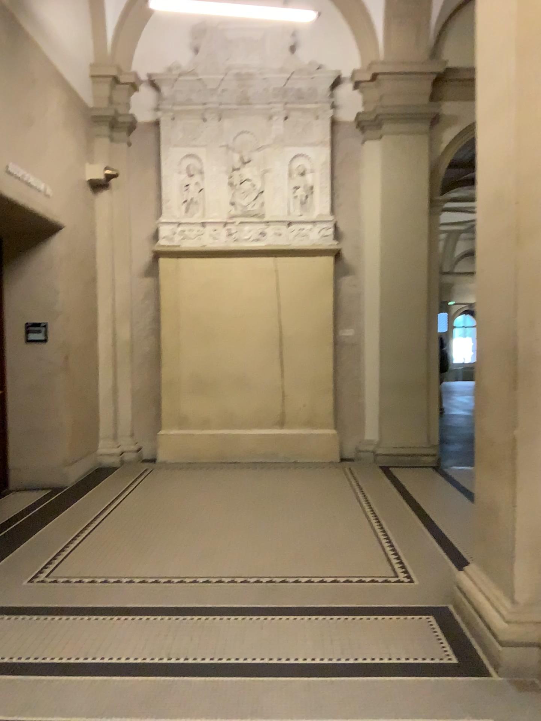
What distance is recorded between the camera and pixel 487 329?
288 centimetres

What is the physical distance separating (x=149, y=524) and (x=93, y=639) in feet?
5.86

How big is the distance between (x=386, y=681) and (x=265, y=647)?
61cm

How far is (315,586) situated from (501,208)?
2.36 metres

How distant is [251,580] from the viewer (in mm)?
3715

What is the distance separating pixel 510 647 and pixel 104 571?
2.45 metres

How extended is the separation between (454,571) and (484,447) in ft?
3.46

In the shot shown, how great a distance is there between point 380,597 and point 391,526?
126cm

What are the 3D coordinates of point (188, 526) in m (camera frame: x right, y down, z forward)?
(-0.66, 1.33, 4.75)

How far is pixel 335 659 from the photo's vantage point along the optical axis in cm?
281

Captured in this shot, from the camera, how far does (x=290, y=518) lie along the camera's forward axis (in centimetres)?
496

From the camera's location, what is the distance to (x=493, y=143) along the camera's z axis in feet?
9.13

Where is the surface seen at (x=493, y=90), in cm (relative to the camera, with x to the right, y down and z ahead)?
(106, -128, 286)

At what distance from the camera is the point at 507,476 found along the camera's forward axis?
278cm

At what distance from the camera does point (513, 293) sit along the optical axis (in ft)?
9.07

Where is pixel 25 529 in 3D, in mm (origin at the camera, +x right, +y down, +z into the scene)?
(-1920, 1334, 4672)

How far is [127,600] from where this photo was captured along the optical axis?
345 cm

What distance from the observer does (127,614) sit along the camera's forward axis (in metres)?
3.28
